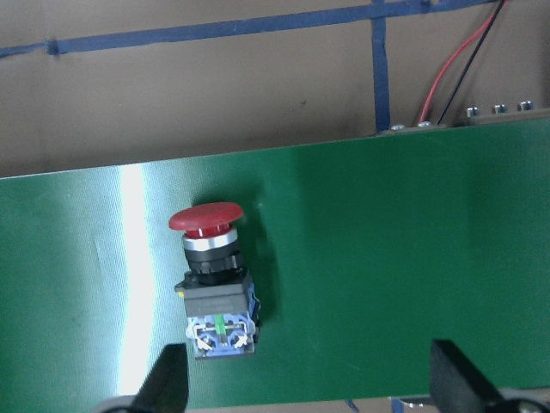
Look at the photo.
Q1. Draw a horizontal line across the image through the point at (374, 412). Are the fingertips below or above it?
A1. above

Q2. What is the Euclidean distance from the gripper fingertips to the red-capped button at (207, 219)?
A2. 3.2 inches

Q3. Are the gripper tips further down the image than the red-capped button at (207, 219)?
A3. yes

